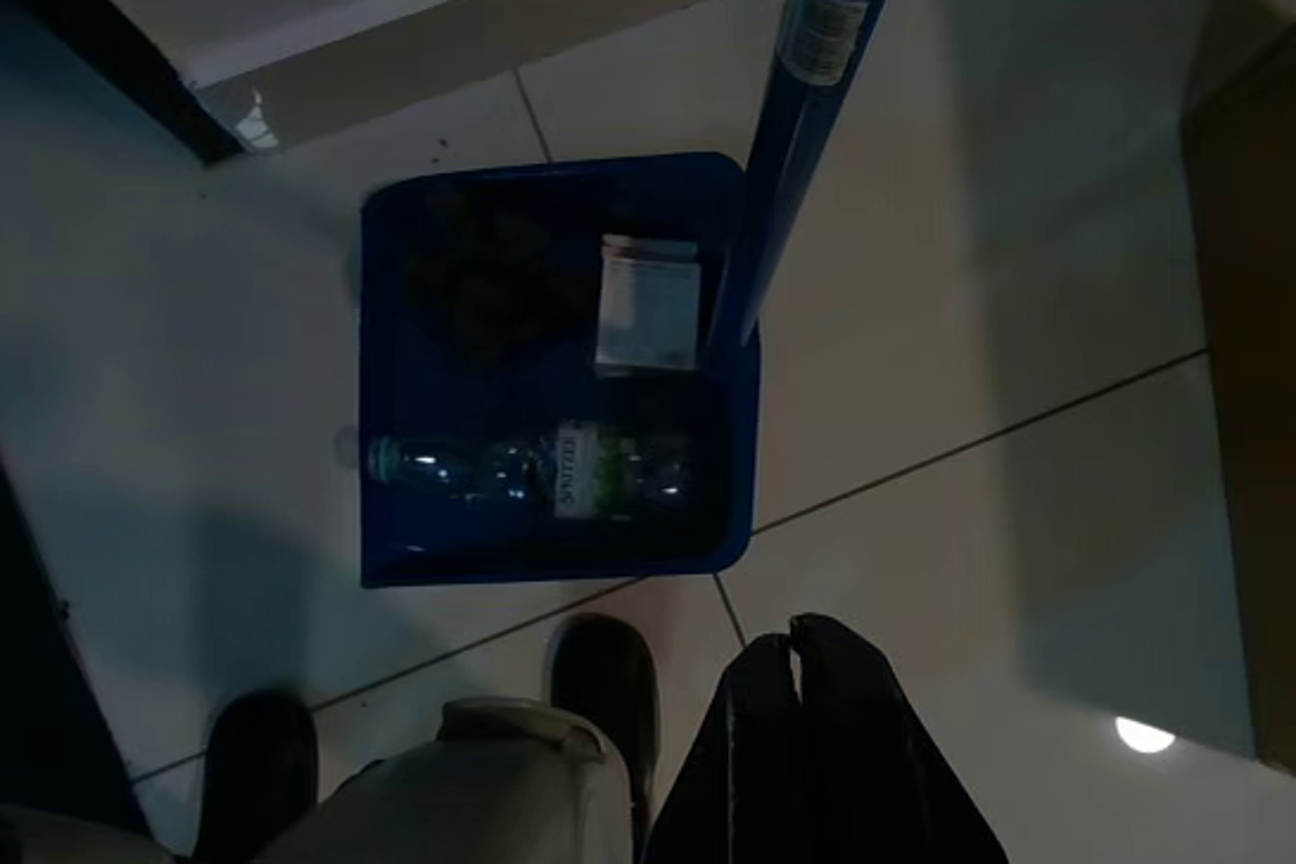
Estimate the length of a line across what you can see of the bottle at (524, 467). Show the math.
Actual size ≈ 20.3 cm
Endpoints: (366, 461), (689, 474)
Apparent size = √((689 - 366)² + (474 - 461)²) = 323 px
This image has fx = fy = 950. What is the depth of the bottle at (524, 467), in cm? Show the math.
Depth = focal length × actual size / apparent size = 950 × 20.3 / 323 = 59.7 cm
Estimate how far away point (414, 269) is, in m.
0.58
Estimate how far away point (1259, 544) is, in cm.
65.1
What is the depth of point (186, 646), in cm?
64.0
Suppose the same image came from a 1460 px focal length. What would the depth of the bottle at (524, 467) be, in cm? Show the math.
Depth = focal length × actual size / apparent size = 1460 × 20.3 / 323 = 91.8 cm
